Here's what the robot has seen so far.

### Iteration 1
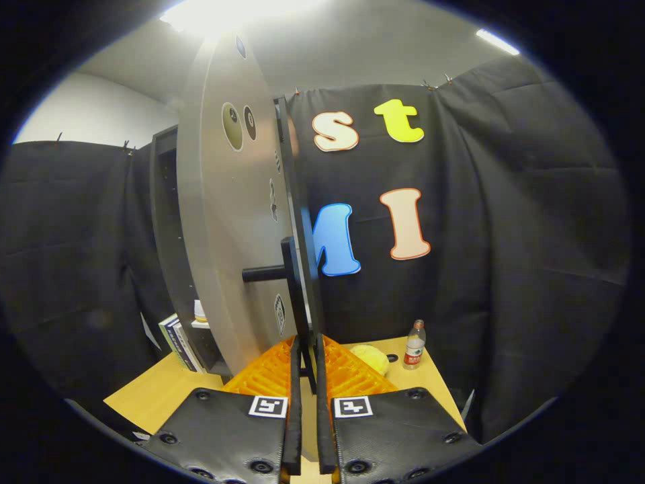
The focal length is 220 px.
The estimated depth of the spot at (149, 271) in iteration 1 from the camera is 0.65 m.

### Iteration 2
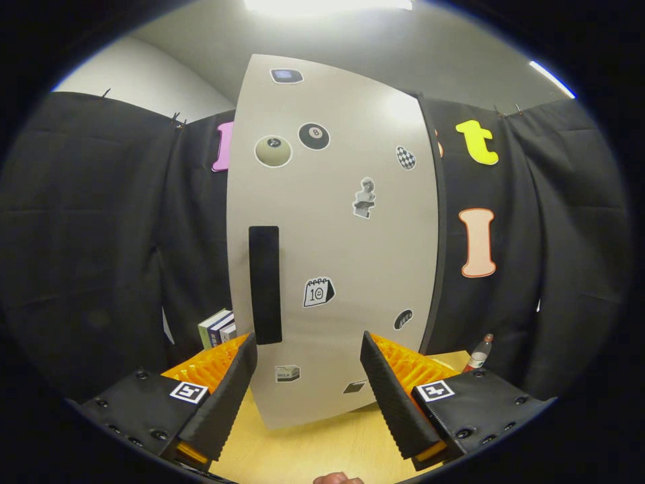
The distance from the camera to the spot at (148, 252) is 0.75 m.
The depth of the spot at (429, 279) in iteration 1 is 0.65 m.
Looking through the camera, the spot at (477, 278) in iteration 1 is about 0.63 m away.
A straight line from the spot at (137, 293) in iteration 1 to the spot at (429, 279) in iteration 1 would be 1.12 m long.
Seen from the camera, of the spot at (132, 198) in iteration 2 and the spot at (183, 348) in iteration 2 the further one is the spot at (183, 348) in iteration 2.
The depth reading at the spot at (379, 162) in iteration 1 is 0.64 m.
